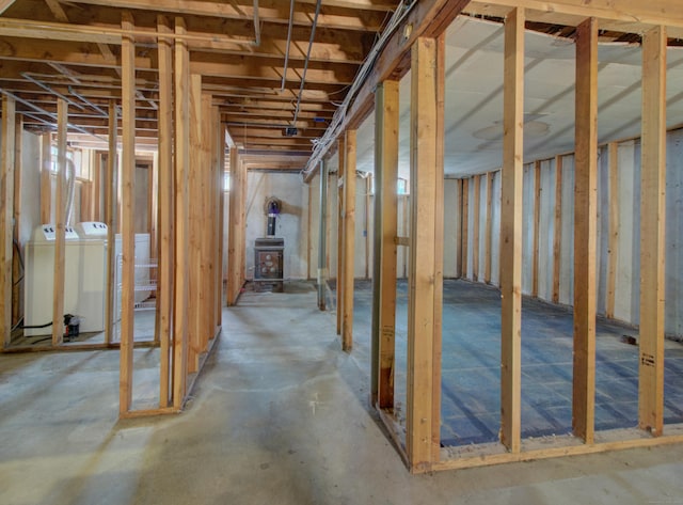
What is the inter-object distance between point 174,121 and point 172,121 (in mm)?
107

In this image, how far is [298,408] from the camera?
2252mm

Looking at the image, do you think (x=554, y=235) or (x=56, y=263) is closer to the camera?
(x=56, y=263)

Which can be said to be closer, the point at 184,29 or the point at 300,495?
the point at 300,495

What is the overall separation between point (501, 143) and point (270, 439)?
15.0 feet

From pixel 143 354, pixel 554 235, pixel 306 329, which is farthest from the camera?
pixel 554 235

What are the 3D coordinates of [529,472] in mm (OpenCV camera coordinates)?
(886, 1034, 1652)

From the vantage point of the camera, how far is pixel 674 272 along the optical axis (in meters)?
3.87

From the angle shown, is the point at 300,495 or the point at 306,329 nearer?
the point at 300,495

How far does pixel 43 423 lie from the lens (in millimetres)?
2041

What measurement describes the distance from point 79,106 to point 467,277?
7.42m

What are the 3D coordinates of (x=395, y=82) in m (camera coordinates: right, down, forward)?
(0.34, -1.06, 2.20)

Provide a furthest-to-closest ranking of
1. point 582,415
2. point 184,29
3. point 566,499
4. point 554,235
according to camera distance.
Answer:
point 554,235 → point 184,29 → point 582,415 → point 566,499

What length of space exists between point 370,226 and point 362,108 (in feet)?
16.6

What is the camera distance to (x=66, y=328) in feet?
11.8

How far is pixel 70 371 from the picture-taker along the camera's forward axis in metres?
2.80

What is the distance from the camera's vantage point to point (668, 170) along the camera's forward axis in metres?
3.94

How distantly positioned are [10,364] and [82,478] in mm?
2043

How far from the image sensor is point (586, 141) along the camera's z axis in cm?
171

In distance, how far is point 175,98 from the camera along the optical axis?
2.24 m

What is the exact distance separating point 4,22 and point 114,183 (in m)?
1.71

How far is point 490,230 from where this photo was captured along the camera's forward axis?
23.6ft

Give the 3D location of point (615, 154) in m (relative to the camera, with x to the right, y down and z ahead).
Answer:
(3.51, -1.26, 4.50)
